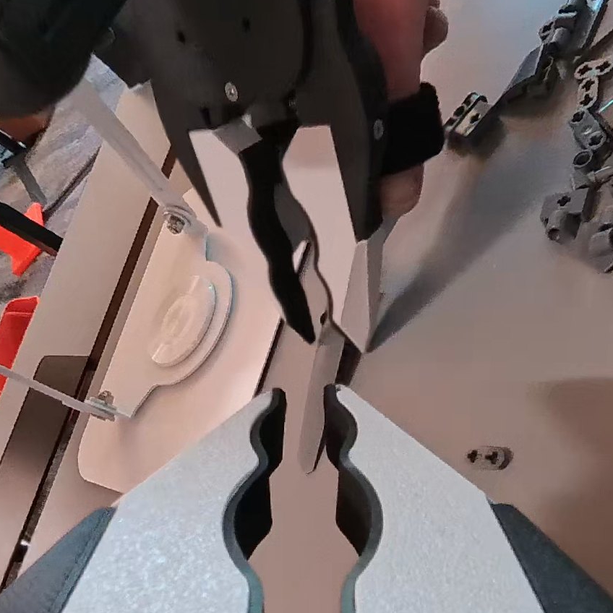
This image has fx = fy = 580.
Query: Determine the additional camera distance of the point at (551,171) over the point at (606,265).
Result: 1.6 inches.
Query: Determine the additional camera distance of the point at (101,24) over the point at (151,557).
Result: 3.2 inches.
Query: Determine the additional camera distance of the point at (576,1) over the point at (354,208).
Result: 2.5 inches.
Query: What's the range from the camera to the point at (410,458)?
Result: 4.0 inches.
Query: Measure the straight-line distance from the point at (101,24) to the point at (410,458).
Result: 5.0 inches.
